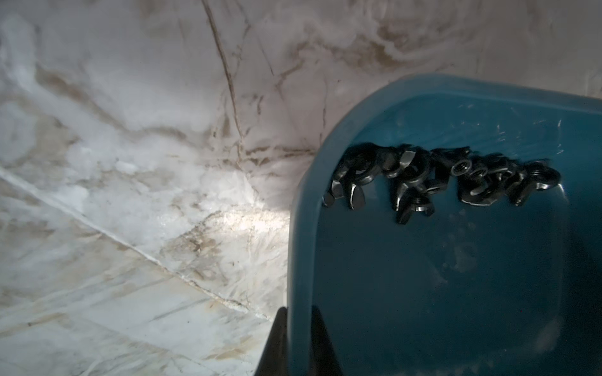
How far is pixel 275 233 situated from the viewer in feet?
0.590

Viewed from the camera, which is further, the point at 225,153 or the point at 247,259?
the point at 247,259

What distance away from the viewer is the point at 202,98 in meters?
0.128

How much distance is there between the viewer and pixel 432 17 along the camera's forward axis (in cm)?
14.0

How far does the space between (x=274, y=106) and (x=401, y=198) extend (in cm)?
9.6

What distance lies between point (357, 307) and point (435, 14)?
0.178m

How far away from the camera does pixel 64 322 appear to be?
16.5 cm

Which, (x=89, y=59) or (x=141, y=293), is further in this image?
(x=141, y=293)

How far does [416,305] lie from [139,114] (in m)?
0.203

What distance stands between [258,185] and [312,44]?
0.092 meters

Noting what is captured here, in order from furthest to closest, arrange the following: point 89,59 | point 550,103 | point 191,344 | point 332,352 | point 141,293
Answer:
point 191,344 > point 141,293 > point 89,59 > point 550,103 > point 332,352

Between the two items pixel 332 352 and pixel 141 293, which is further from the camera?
pixel 141 293

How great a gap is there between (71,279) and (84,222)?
5.0 cm

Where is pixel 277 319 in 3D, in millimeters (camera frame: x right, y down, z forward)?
(-9, 48, 82)

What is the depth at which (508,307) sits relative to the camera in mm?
155

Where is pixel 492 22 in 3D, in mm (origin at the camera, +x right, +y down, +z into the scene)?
(129, -105, 151)

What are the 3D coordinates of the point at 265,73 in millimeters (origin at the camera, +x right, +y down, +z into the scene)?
(-21, -64, 131)

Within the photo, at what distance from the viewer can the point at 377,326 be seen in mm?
132

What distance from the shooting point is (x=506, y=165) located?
141 millimetres

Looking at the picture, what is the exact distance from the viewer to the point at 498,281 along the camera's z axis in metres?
0.154

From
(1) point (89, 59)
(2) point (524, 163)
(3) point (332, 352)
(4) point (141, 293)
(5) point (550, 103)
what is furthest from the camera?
(4) point (141, 293)

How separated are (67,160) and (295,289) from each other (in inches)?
6.03

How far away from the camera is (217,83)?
12.7cm
